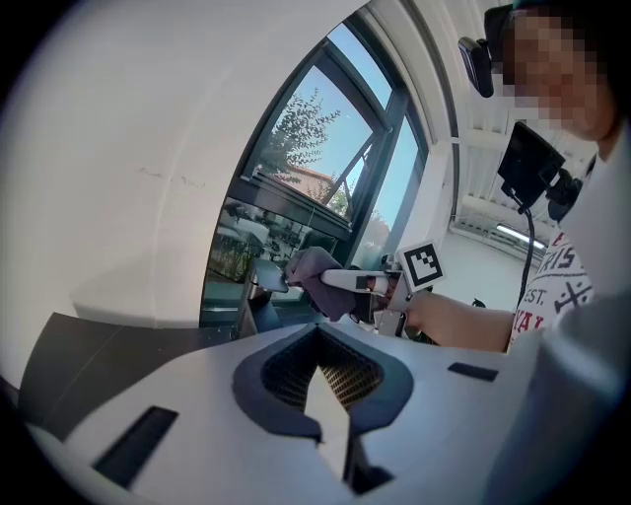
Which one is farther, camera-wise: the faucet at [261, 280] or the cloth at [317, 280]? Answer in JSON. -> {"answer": "cloth"}
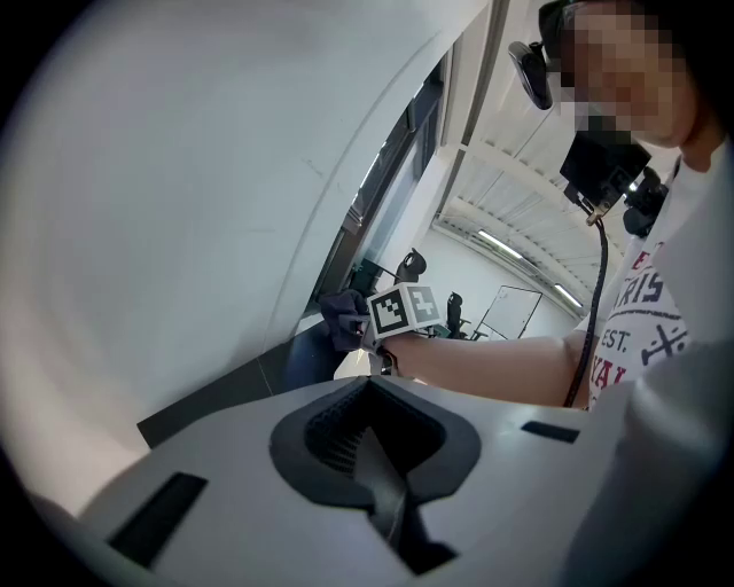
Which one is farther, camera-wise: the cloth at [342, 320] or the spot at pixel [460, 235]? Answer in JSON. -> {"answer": "spot at pixel [460, 235]"}
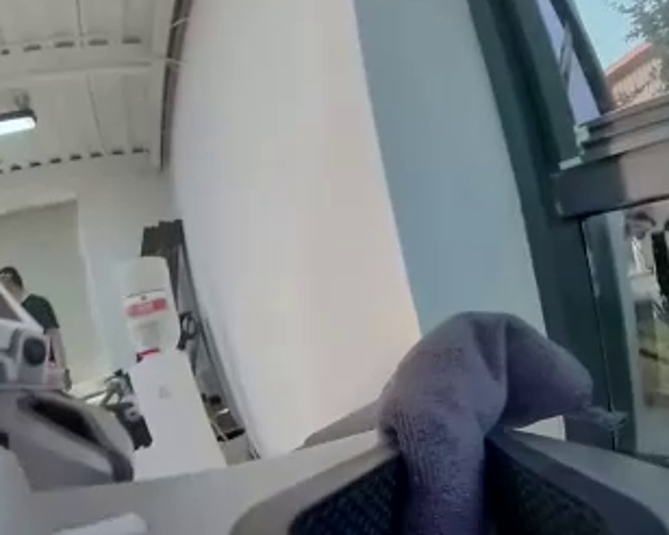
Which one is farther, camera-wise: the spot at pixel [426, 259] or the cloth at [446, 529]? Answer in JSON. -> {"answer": "spot at pixel [426, 259]"}
